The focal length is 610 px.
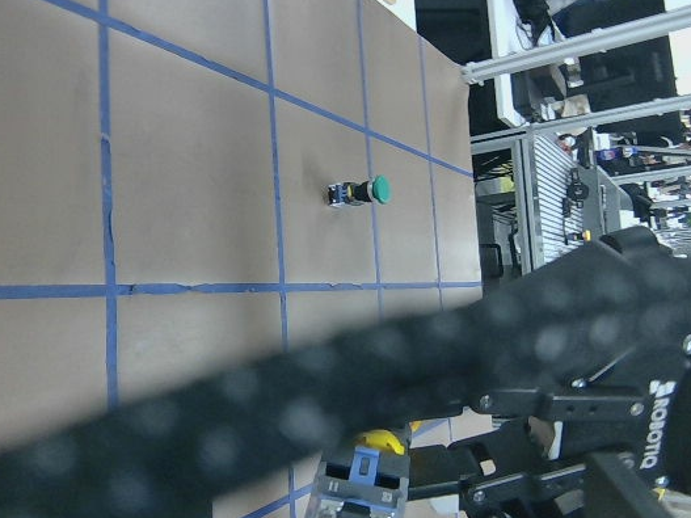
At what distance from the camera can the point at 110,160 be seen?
522 millimetres

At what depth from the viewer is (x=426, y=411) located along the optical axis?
0.246 metres

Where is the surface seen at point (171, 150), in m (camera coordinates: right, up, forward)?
(-0.166, 0.103, 0.575)

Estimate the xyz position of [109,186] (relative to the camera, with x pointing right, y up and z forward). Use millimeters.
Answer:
(-202, 62, 520)

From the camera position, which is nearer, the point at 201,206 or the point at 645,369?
the point at 645,369

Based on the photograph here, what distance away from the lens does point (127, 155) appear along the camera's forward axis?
1.758ft

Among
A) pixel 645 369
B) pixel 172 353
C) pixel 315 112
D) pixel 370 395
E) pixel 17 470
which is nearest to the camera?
pixel 17 470

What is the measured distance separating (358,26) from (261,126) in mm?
277

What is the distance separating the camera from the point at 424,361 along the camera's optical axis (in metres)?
0.238

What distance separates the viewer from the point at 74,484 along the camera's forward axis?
16.0cm

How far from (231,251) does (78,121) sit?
20.2cm

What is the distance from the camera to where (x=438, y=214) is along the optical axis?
1053 mm

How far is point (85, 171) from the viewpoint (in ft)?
1.645

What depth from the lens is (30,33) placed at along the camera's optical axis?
467mm

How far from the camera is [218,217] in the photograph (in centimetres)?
62.3

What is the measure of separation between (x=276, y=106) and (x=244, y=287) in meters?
0.216

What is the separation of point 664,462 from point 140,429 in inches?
8.83

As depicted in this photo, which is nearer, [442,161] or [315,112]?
[315,112]

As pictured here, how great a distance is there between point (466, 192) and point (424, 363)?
952 mm

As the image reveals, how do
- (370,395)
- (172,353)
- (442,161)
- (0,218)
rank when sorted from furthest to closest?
(442,161) > (172,353) > (0,218) > (370,395)

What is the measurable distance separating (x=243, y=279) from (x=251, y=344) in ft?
0.231

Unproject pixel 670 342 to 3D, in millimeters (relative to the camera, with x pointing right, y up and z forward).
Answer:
(145, -37, 269)

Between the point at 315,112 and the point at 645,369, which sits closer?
the point at 645,369
